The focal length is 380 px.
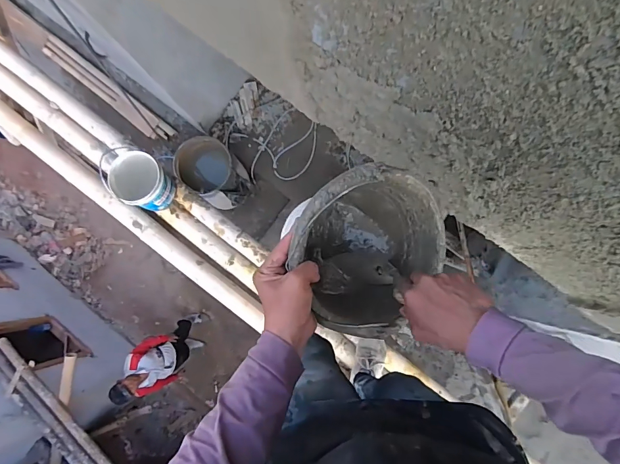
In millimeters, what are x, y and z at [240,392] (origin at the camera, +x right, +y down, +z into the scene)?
(-75, 173, 398)

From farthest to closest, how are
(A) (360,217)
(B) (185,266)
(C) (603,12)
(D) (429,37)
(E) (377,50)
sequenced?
(B) (185,266) → (A) (360,217) → (E) (377,50) → (D) (429,37) → (C) (603,12)

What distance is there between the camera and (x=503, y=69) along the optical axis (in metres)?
0.441

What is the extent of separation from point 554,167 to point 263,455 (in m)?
0.531

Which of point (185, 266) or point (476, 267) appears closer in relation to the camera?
point (185, 266)

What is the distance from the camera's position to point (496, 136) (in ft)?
1.863

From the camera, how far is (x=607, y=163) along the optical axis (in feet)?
1.524

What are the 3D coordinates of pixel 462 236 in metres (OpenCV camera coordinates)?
(0.780, 0.026, 1.970)

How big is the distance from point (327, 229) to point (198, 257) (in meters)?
0.945

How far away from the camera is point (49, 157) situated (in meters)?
1.536

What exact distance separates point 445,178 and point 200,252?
3.320ft

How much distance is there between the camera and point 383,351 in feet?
4.512

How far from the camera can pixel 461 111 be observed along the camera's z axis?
1.872ft

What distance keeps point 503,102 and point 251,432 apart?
0.492m

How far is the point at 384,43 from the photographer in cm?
55.3

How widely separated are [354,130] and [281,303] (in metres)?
0.567

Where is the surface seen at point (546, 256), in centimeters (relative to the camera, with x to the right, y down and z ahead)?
(51.6, 5.6, 84.0)

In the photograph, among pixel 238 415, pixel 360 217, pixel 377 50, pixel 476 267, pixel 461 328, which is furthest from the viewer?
pixel 476 267

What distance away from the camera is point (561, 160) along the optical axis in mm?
517

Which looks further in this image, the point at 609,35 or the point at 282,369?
the point at 282,369

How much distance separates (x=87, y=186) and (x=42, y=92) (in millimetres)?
457

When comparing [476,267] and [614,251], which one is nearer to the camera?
[614,251]

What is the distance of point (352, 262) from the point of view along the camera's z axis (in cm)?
63.3
